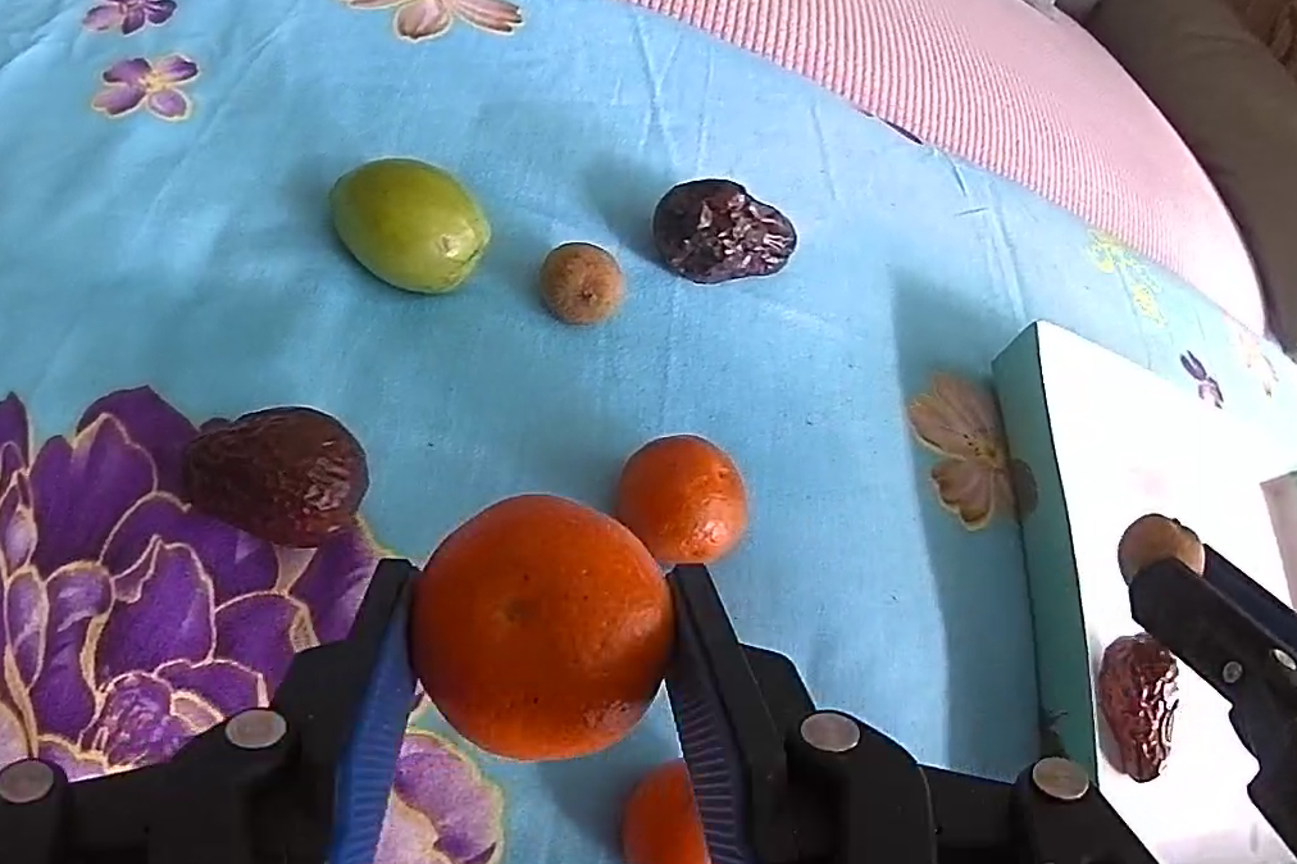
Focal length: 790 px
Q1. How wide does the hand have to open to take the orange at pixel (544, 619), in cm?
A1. About 3.5 cm across.

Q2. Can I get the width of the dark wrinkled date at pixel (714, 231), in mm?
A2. Around 35 mm, I'd say.

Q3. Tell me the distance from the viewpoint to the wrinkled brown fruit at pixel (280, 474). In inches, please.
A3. I'd estimate 6.5 in.

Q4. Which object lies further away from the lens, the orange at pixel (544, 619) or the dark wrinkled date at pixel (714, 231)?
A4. Looks like the dark wrinkled date.

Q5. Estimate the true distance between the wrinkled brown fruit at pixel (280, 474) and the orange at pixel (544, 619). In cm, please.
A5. About 8.9 cm apart.

